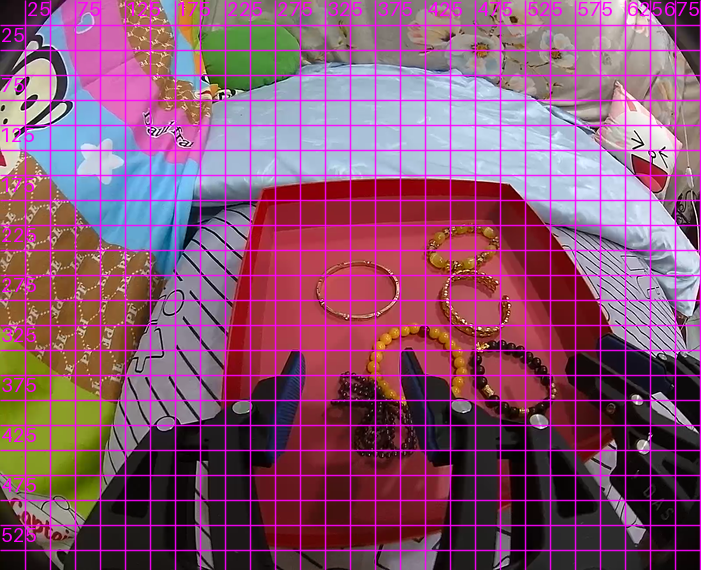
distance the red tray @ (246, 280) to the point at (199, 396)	8.5 centimeters.
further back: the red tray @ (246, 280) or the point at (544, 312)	The point at (544, 312).
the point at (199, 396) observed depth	14.7 centimeters.
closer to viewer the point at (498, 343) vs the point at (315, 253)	The point at (498, 343).
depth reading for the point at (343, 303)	19.4 centimeters.
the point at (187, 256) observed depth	22.7 centimeters.
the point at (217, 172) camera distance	25.5 centimeters.
